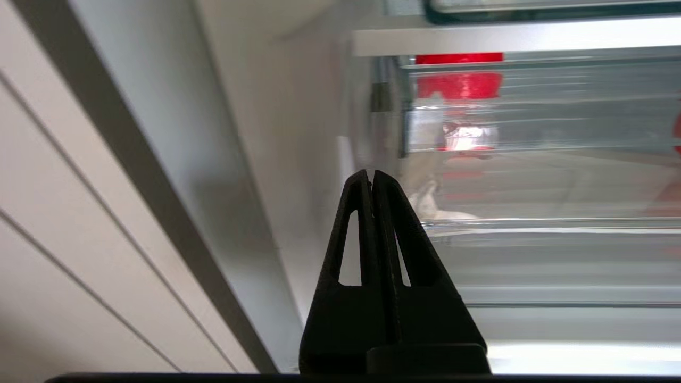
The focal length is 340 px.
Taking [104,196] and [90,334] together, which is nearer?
[104,196]

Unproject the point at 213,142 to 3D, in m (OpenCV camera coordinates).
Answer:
(-0.060, -0.024, 0.163)

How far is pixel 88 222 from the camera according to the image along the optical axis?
17.4cm

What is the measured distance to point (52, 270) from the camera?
0.659 feet

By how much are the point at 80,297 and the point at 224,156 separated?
5.96 inches

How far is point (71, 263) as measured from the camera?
7.75 inches

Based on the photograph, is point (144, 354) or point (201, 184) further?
point (144, 354)

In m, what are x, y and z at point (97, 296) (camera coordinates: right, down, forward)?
(-0.158, 0.068, 0.221)

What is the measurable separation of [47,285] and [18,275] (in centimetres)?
1.5

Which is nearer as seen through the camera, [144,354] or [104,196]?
[104,196]

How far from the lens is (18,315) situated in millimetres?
235

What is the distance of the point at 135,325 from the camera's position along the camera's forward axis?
9.74 inches

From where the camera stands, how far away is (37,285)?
0.691ft

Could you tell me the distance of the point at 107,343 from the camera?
26.5 cm

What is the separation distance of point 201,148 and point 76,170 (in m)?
0.053

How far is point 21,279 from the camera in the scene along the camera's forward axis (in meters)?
0.205

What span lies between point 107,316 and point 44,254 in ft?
0.239

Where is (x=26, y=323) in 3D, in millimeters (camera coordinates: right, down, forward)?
(-223, 94, 242)

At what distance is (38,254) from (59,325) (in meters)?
0.091

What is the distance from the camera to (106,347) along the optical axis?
271 millimetres

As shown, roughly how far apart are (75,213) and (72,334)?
0.148m
